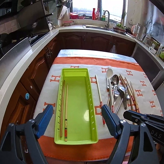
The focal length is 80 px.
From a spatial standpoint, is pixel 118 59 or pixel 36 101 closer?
pixel 36 101

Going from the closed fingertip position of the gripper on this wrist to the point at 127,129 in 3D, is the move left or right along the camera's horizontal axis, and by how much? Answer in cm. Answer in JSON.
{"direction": "right", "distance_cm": 6.0}

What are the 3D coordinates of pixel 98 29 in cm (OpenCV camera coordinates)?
(22.1, -67.7, 82.1)

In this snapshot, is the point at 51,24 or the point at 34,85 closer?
the point at 34,85

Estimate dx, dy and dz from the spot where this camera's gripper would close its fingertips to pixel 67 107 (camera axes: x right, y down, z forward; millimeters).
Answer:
(-43, 52, 140)

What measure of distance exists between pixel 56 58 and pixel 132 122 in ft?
1.81

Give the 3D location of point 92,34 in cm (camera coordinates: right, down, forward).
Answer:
(14.0, -59.6, 84.4)

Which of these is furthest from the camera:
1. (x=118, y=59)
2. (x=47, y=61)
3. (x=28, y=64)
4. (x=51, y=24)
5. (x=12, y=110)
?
(x=51, y=24)

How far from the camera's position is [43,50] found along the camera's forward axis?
0.51 meters

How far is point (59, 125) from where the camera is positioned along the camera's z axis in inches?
8.27

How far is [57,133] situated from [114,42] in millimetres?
1122

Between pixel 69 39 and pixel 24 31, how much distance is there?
59.3cm

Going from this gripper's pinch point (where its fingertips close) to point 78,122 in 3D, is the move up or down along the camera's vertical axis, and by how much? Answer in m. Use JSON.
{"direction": "down", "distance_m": 0.096}

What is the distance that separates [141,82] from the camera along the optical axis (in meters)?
0.39

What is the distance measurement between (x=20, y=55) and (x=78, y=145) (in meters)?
0.50

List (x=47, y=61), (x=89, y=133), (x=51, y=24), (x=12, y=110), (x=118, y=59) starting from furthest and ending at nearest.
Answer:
(x=51, y=24) > (x=47, y=61) > (x=118, y=59) > (x=12, y=110) > (x=89, y=133)

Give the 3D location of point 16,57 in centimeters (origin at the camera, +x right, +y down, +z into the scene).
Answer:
(-33.8, -13.5, 28.2)

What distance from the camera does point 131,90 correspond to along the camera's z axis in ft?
1.11

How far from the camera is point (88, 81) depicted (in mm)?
319

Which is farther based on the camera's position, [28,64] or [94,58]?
[94,58]

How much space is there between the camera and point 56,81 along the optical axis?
349 mm

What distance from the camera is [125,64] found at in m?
0.49

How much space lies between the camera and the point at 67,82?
1.134 ft

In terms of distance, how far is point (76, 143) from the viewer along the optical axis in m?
0.16

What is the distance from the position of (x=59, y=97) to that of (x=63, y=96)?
3.7 cm

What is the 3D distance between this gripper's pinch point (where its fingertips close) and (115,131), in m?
0.08

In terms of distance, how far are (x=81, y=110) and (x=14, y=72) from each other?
0.34 metres
